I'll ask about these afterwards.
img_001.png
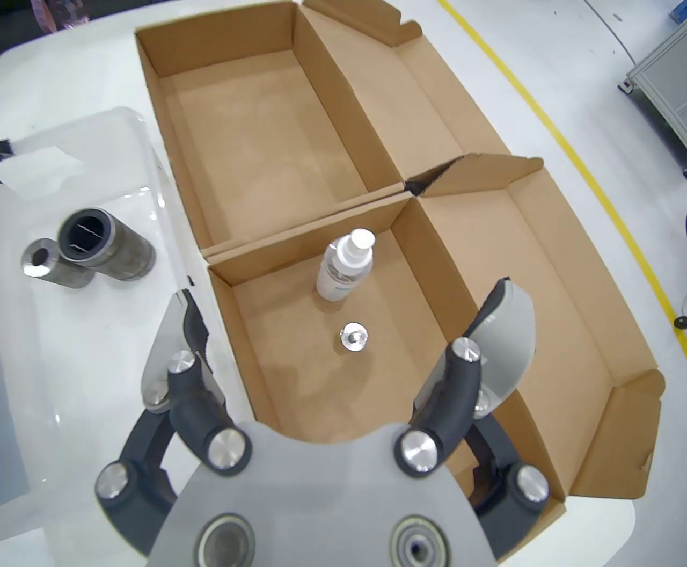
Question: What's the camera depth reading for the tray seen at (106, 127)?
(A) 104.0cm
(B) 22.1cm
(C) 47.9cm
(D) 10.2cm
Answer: (B) 22.1cm

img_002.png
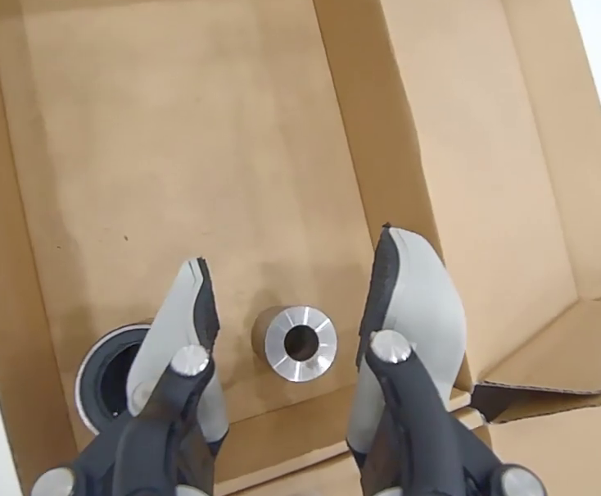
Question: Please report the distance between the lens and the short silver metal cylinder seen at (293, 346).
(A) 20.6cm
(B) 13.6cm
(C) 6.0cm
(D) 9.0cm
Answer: (A) 20.6cm

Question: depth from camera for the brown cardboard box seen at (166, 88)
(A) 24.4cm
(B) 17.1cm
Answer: (A) 24.4cm

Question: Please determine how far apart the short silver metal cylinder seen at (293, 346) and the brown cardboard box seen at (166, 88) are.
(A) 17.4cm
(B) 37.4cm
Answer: (A) 17.4cm

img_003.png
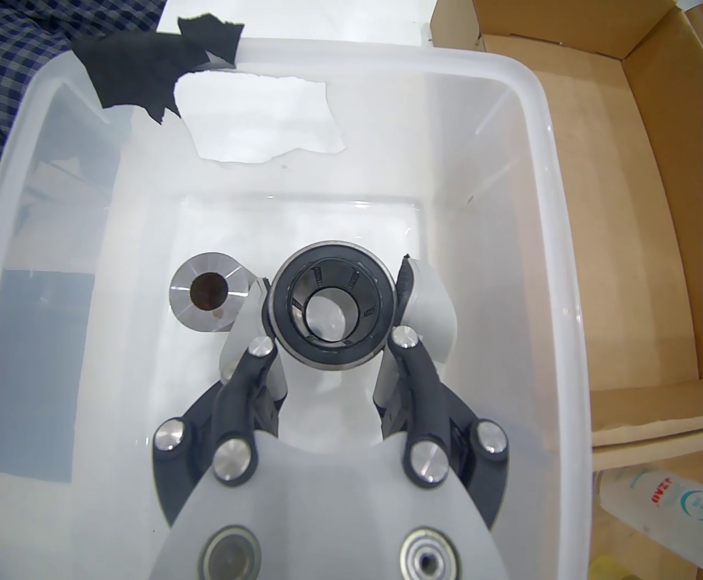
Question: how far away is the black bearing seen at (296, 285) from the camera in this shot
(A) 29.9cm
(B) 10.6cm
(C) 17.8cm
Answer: (B) 10.6cm

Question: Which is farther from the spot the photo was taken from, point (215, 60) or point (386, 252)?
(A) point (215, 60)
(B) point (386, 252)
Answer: (B) point (386, 252)

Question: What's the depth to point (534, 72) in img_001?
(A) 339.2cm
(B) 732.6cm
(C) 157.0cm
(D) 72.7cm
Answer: (C) 157.0cm

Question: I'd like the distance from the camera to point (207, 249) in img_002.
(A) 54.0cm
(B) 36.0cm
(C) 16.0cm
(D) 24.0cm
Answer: (D) 24.0cm

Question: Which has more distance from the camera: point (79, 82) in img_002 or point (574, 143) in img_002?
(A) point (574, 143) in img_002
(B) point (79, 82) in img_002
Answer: (A) point (574, 143) in img_002

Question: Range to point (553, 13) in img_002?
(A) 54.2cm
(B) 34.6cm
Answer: (B) 34.6cm

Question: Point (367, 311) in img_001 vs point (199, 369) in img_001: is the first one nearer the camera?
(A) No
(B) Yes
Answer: (A) No

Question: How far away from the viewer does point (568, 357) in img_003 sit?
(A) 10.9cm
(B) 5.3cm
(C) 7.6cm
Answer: (C) 7.6cm

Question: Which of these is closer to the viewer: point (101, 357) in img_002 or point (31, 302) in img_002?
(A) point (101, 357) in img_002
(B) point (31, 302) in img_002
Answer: (A) point (101, 357) in img_002

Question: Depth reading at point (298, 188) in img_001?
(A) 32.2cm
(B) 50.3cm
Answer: (A) 32.2cm

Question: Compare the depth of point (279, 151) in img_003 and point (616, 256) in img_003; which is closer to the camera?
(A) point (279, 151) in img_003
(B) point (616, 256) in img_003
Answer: (A) point (279, 151) in img_003

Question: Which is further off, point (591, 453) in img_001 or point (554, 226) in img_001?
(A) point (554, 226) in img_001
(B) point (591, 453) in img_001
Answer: (A) point (554, 226) in img_001

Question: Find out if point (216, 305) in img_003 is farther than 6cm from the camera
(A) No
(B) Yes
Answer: (B) Yes

